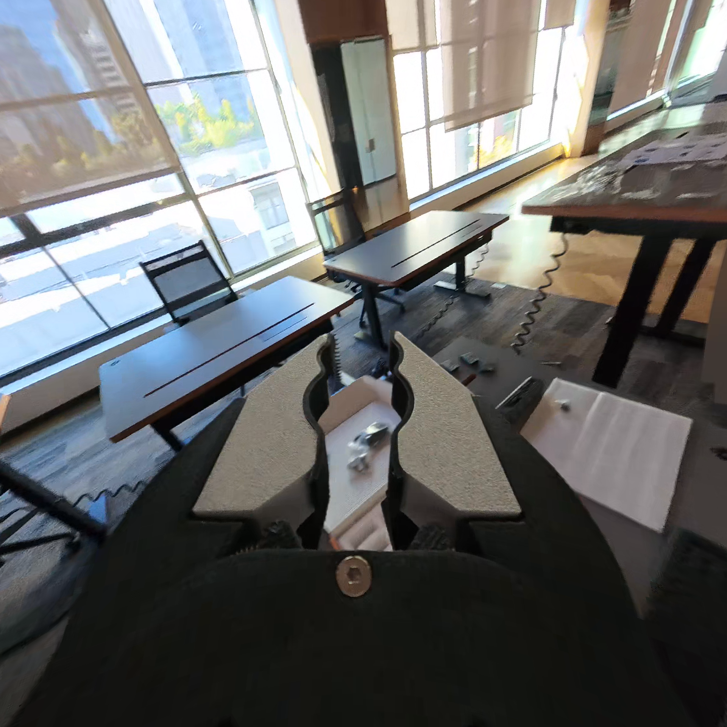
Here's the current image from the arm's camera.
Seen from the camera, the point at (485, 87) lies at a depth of 4.59m.
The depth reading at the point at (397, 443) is 0.08m.
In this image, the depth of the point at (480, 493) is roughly 0.07m.
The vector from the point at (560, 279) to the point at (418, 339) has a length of 1.39m.
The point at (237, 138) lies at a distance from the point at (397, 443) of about 3.81m.
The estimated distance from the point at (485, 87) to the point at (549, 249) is 3.33m.
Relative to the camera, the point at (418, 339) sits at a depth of 2.38m.
